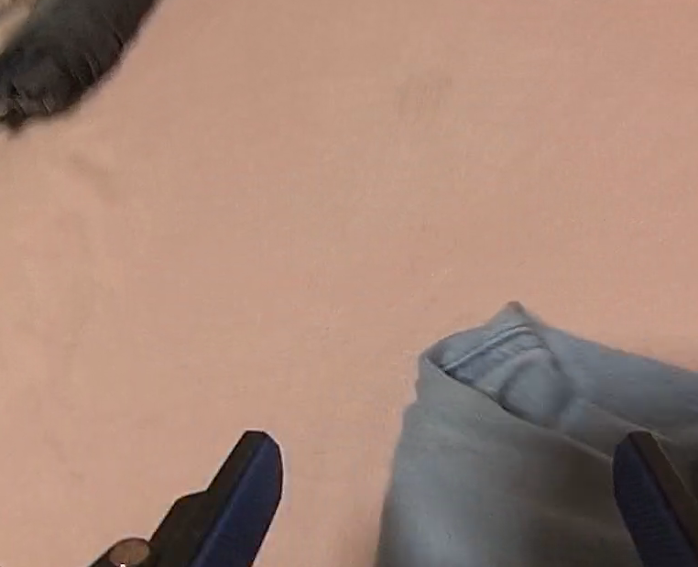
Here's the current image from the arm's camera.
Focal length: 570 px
1. How far is the point at (x=288, y=265) to the dark garment at (x=85, y=17)? Roughly is fine.
The distance is about 36 centimetres.
2. I'd like the distance from the camera to the dark garment at (x=85, y=17). Roughly is fine.
Estimated at 43 centimetres.
3. how far between the point at (x=610, y=42) and the point at (x=408, y=63)
Roughly is fine.
Roughly 10 centimetres.
4. Which is closer: the point at (x=410, y=366), the point at (x=408, y=63)?
I'd say the point at (x=410, y=366).
5. Tell me how far into the scene the point at (x=180, y=380) sits, measured from the camera. Roughly is fine.
The camera is 25 centimetres from the point at (x=180, y=380).
6. i need the depth for the point at (x=288, y=265)
Roughly is fine.
Close to 24 centimetres.
